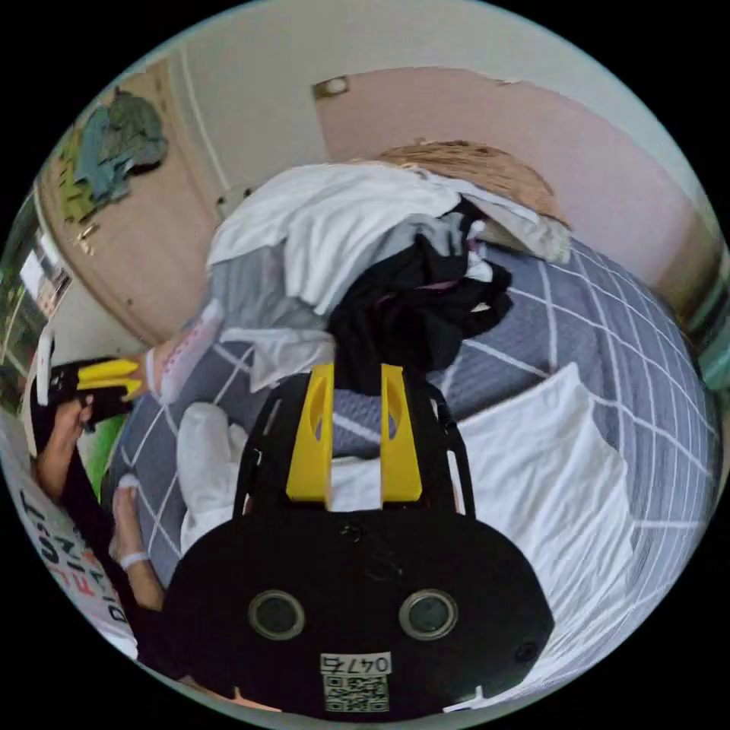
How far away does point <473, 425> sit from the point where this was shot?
About 0.245 meters.
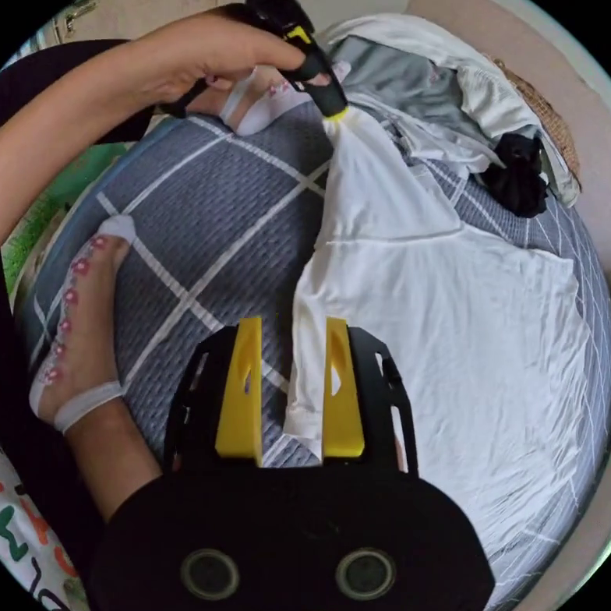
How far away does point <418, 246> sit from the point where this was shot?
About 0.228 meters.
